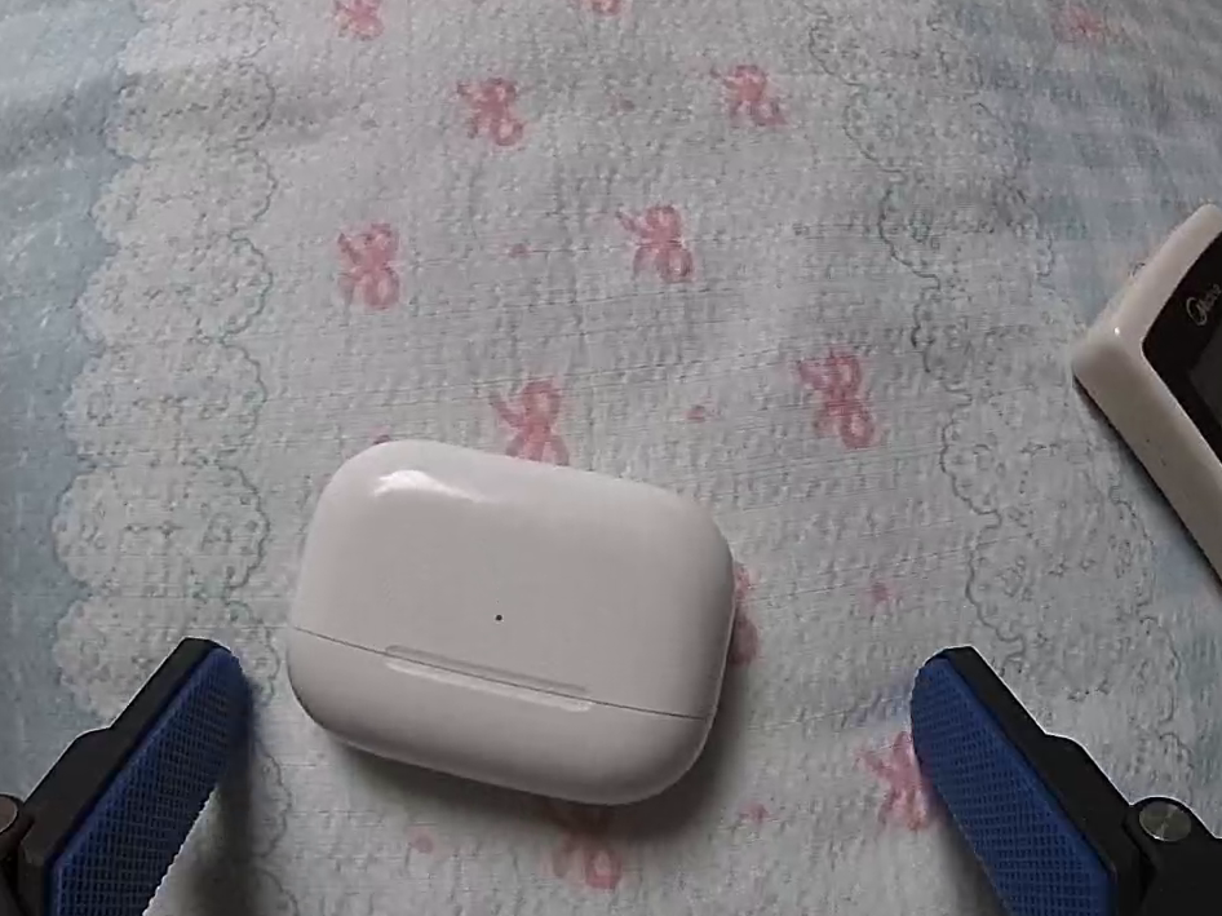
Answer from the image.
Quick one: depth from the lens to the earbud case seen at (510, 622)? 92 millimeters
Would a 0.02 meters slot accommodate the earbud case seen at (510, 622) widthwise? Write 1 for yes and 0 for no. 0
